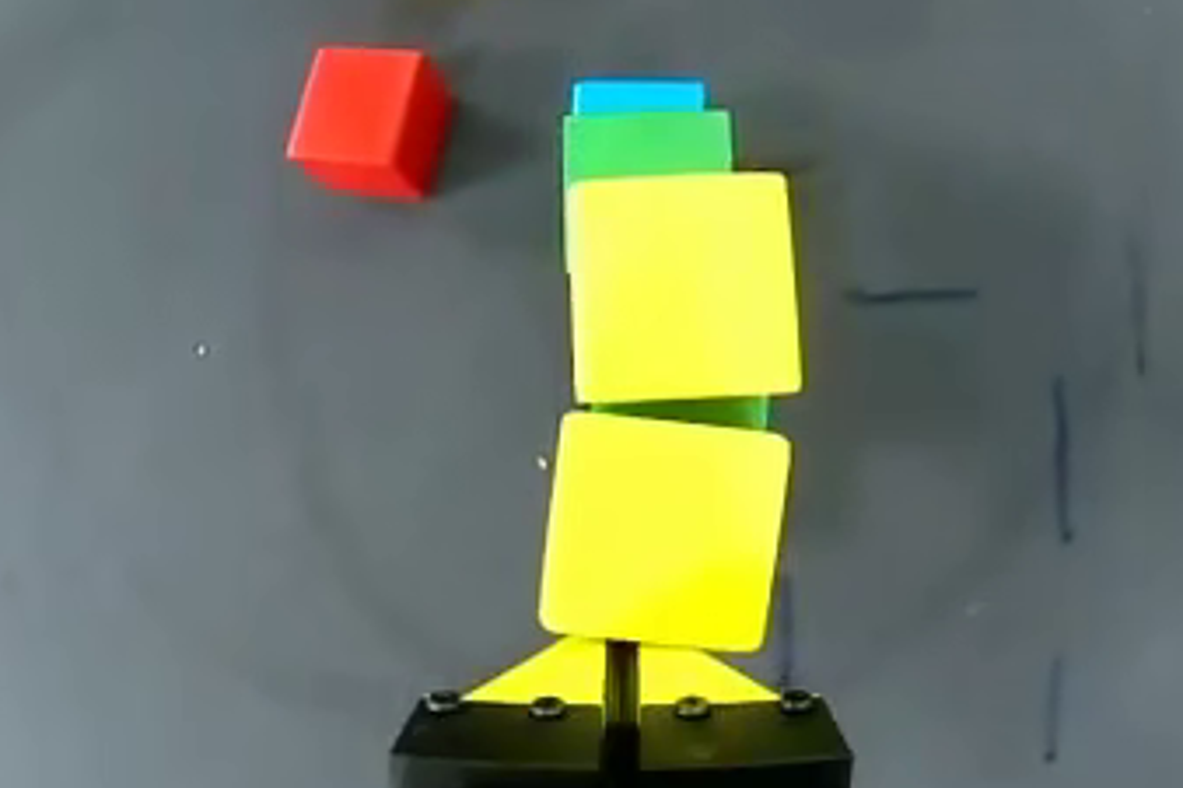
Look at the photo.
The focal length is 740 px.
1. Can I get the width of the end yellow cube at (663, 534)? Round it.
3 centimetres
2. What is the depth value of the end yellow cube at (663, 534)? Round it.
9 centimetres
